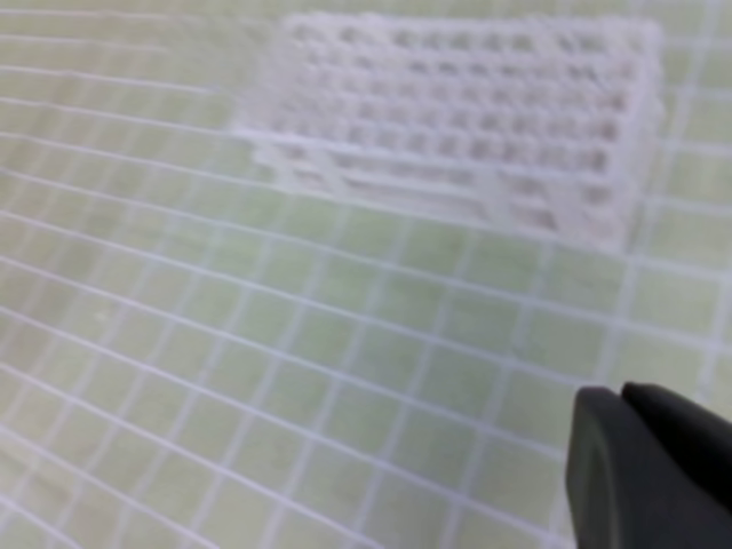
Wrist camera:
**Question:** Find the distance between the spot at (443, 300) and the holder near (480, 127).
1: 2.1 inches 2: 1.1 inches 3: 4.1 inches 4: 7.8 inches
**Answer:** 3

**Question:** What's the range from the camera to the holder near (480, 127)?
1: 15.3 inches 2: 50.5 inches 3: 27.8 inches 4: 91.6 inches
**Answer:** 1

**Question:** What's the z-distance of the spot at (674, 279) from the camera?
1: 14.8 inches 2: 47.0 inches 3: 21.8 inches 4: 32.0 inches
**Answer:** 1

